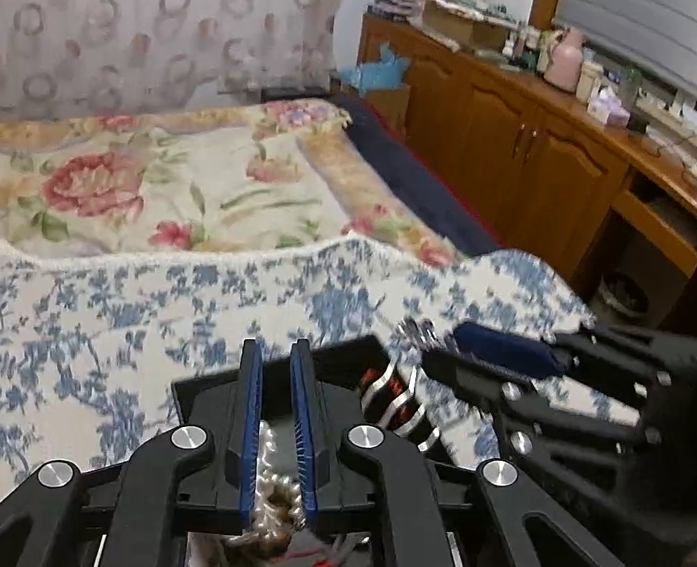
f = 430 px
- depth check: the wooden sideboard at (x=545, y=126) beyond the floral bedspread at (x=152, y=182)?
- Yep.
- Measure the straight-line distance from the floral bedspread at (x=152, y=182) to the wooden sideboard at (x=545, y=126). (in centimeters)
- They're about 124.4 centimeters apart.
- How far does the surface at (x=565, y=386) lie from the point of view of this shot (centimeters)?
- Maybe 34.5 centimeters.
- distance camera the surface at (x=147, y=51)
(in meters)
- 1.558 meters from the camera.
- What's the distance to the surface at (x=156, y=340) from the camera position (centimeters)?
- Roughly 29.6 centimeters from the viewpoint.
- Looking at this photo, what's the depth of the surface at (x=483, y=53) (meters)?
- Around 1.495 meters.
